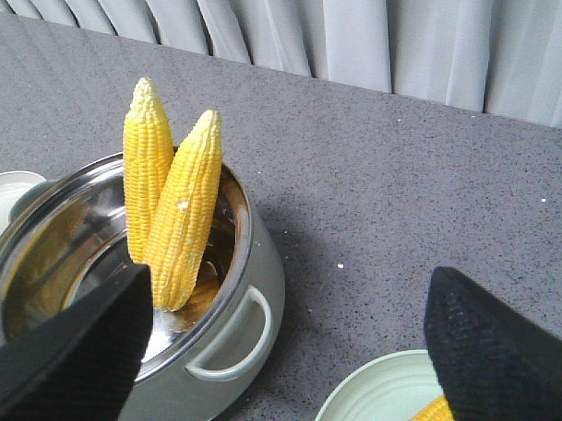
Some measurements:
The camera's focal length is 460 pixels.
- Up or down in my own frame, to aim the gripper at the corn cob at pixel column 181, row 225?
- down
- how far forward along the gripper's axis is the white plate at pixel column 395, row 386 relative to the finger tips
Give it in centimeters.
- approximately 19.3 cm
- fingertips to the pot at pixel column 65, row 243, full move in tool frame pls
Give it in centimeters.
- 21.8 cm to the left, 14.1 cm down, 29.5 cm forward
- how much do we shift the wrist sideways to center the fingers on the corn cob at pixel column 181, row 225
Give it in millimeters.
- 91 mm to the left
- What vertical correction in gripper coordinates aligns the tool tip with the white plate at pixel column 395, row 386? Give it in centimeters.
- 22.2 cm down
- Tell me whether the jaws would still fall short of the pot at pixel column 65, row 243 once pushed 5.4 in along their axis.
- yes
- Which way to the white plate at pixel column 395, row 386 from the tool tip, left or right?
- right
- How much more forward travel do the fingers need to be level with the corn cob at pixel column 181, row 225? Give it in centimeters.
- approximately 24.0 cm
